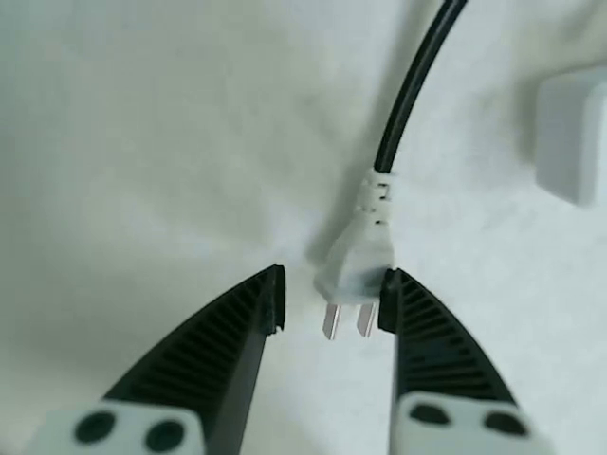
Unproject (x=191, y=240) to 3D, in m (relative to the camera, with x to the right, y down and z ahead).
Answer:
(-0.037, 0.004, 0.130)

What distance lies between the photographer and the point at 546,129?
0.347 feet

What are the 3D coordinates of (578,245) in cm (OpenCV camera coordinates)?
(8.1, 0.5, 13.0)

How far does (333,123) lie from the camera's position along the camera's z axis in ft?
0.376

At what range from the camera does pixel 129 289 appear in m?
0.137

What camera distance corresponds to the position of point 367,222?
4.69 inches

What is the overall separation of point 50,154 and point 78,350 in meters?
0.069

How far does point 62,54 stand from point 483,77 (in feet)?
0.349

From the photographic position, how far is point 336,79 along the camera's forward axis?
0.110 m

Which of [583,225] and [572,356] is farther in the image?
[572,356]

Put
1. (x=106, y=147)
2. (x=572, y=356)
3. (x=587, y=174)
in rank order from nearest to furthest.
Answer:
1. (x=587, y=174)
2. (x=106, y=147)
3. (x=572, y=356)

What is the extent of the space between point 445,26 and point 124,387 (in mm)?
104

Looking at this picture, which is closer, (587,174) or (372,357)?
(587,174)

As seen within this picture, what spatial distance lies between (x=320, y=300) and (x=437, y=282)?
38mm

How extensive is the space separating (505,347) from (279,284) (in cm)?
8.3

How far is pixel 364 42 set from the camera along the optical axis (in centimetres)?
10.6

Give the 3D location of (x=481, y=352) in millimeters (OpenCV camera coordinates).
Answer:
(37, 27, 93)

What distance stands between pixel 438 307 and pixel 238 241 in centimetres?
6.1

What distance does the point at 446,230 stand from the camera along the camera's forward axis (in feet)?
0.421

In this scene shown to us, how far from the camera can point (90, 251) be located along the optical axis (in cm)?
13.1

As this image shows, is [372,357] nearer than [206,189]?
No

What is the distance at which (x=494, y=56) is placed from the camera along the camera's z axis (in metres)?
0.107

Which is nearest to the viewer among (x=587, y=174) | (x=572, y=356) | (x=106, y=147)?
(x=587, y=174)
